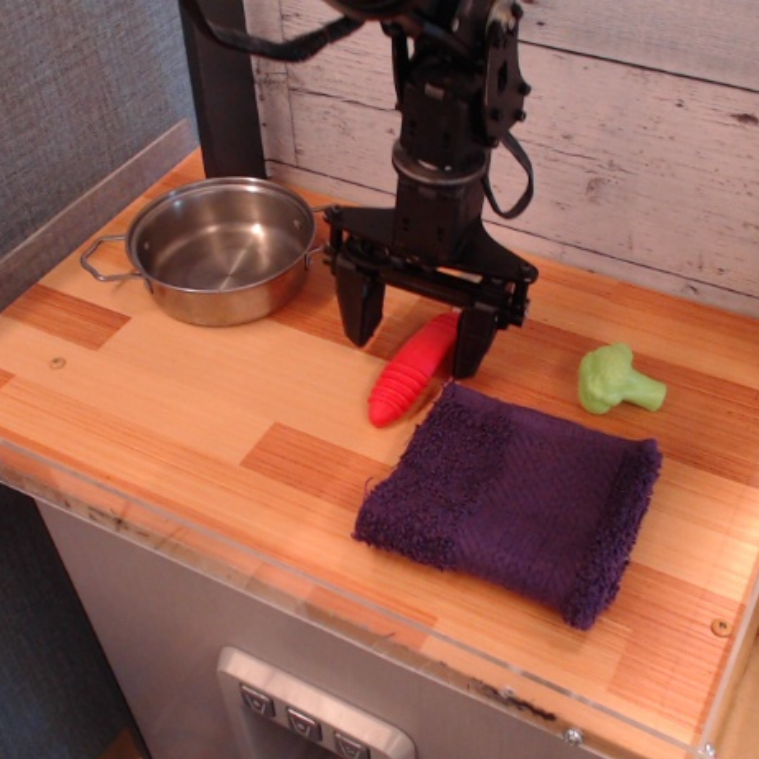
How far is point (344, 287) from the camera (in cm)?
47.1
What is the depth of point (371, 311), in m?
0.496
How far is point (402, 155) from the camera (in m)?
0.418
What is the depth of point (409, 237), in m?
0.442
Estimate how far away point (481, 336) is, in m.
0.460
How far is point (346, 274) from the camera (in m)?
0.466
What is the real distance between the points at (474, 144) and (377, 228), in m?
0.068
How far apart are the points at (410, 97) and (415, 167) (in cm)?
2.8
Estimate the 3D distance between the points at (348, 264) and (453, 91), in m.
0.102
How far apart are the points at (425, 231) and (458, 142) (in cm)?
4.9
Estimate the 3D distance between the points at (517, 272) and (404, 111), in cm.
8.7
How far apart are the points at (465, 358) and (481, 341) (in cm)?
1.6
